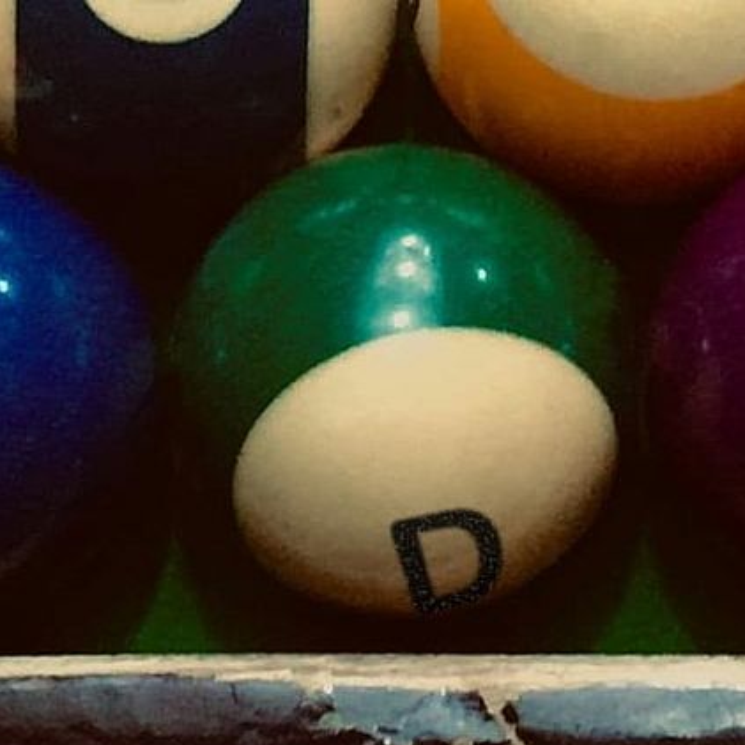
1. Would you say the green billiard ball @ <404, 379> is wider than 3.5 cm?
yes
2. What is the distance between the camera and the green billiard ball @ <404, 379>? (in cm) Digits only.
40
